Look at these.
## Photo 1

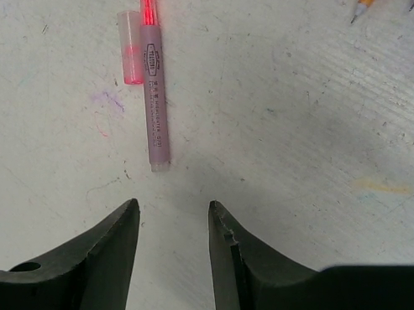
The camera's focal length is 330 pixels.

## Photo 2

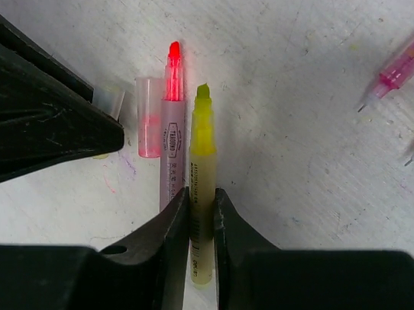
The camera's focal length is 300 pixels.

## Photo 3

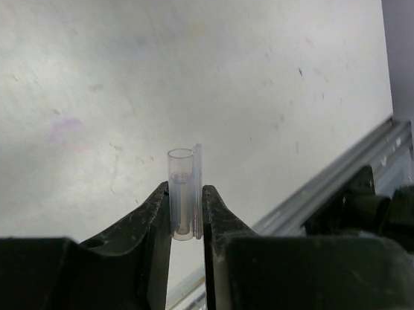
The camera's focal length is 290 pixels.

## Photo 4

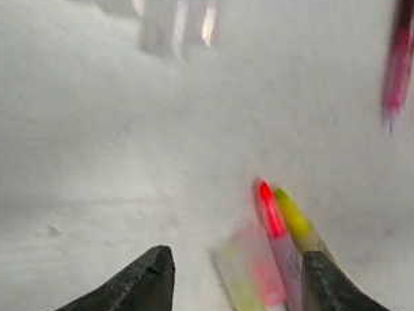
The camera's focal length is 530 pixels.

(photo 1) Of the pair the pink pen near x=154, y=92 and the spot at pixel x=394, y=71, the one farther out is the pink pen near x=154, y=92.
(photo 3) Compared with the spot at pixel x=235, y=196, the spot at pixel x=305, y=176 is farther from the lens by 81 millimetres.
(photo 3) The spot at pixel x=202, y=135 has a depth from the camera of 305 millimetres.
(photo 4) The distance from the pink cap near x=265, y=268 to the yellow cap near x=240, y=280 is 12 millimetres.
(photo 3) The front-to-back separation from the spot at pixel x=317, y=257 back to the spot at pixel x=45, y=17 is 177 millimetres.
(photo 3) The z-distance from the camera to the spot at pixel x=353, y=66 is 482 millimetres.
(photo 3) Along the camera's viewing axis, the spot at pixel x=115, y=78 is 245 millimetres out.
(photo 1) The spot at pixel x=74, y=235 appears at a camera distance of 229 millimetres.
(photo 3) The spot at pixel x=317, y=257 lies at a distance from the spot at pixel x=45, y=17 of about 247 millimetres.
